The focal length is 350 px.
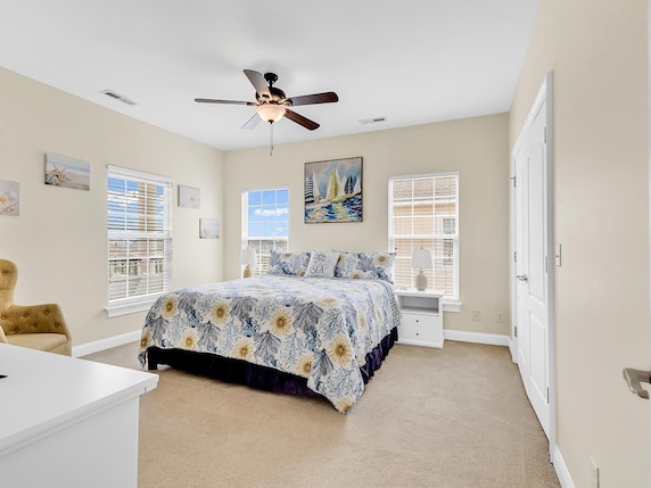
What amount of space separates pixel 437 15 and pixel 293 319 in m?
2.39

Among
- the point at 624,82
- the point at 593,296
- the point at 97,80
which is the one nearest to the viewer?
the point at 624,82

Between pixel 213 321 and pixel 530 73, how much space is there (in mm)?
3206

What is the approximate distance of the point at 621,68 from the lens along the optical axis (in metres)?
1.11

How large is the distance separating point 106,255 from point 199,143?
218 centimetres

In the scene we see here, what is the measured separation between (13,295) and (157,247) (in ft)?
5.97

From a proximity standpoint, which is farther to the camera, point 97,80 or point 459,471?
point 97,80

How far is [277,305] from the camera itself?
110 inches

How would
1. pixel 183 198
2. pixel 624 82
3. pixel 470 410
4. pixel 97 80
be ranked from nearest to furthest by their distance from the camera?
pixel 624 82 < pixel 470 410 < pixel 97 80 < pixel 183 198

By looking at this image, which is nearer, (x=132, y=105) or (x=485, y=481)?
(x=485, y=481)

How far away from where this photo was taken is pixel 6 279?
2839 millimetres

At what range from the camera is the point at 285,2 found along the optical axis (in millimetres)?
2240

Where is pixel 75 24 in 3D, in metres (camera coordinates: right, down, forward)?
(-1.75, -1.54, 2.44)

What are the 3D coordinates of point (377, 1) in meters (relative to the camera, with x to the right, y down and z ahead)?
(0.33, -1.55, 2.23)

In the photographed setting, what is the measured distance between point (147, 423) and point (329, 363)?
1.26 metres

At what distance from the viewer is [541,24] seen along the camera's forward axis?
226cm

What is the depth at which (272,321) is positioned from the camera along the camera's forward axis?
2748 mm

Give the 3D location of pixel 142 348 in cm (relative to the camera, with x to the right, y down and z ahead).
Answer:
(-168, 96, 319)

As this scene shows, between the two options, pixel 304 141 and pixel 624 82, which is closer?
pixel 624 82

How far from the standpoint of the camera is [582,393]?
1497 mm

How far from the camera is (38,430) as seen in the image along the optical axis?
0.65 m

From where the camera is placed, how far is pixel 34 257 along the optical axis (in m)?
3.27

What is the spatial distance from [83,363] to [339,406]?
1.81m
